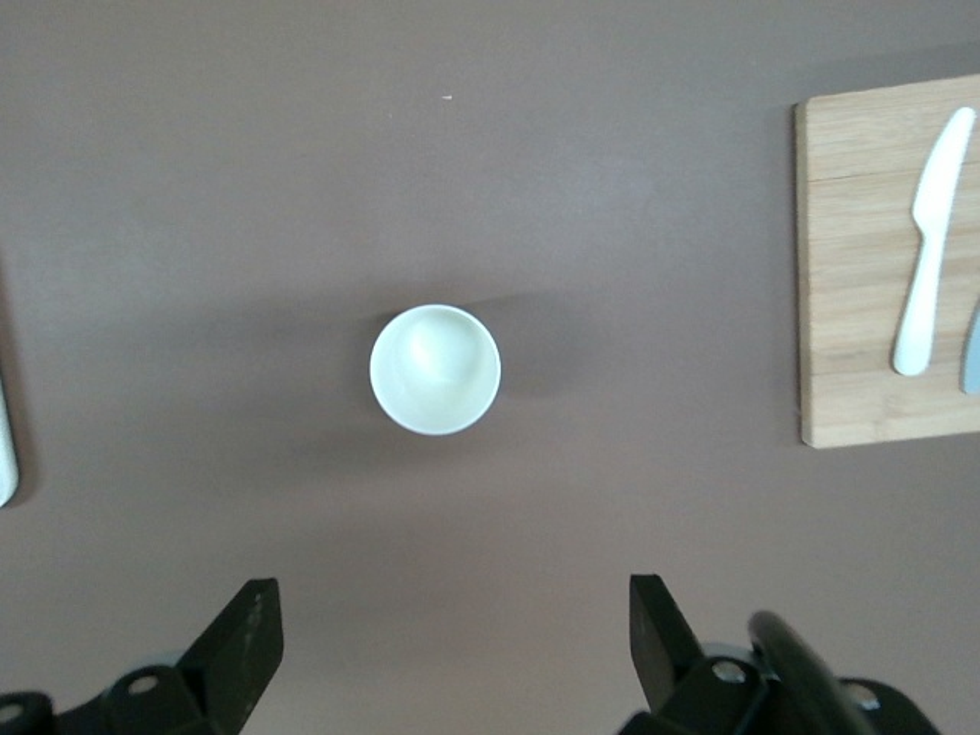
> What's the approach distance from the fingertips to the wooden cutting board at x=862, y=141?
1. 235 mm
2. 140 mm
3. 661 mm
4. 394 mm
1
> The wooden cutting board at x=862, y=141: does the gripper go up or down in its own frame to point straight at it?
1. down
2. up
2
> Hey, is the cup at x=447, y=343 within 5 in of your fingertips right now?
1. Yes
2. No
2
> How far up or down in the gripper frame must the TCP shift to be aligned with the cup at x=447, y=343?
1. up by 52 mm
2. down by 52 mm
1
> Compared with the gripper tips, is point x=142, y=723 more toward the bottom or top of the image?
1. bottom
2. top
1
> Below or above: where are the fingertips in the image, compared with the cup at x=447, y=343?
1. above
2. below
2
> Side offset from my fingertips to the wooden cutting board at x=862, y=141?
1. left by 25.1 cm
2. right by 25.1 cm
2
